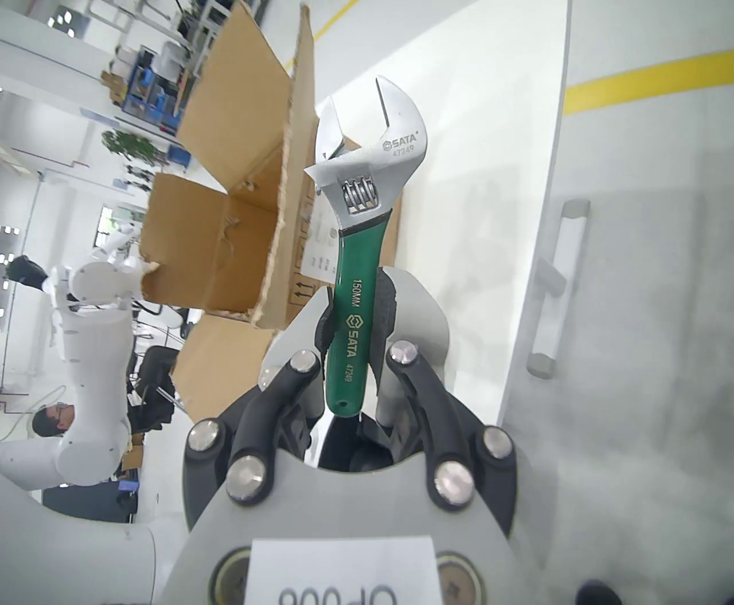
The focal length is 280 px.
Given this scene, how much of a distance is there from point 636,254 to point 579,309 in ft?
0.59

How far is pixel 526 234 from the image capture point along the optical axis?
25.4 centimetres

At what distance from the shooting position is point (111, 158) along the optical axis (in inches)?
200.94

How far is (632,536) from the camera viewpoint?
1.695 feet

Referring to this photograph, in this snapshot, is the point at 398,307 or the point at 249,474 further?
the point at 398,307

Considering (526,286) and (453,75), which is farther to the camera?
(453,75)

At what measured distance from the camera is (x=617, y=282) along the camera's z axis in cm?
63.1

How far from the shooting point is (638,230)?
2.004 ft

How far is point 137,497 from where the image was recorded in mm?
3885

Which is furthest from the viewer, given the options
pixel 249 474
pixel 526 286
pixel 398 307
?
pixel 526 286

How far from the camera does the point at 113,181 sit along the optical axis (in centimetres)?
537.3

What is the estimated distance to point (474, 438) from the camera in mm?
70

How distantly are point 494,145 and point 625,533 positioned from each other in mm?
868

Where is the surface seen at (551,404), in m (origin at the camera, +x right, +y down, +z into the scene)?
(0.513, 0.296, 0.694)

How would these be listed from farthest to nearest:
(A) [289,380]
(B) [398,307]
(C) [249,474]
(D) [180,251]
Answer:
(D) [180,251] > (B) [398,307] > (A) [289,380] > (C) [249,474]

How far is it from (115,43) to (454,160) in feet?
22.55

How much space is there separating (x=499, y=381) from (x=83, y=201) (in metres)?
7.87

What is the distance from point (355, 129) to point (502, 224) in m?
0.37

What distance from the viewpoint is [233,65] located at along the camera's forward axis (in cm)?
29.3

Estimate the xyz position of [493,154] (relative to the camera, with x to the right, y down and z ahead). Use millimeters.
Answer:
(150, -151, 293)

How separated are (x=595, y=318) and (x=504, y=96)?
632 mm

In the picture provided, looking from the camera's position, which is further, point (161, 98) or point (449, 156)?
point (161, 98)

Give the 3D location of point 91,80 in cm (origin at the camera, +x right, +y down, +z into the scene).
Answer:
(-446.5, -358.4, 417.6)
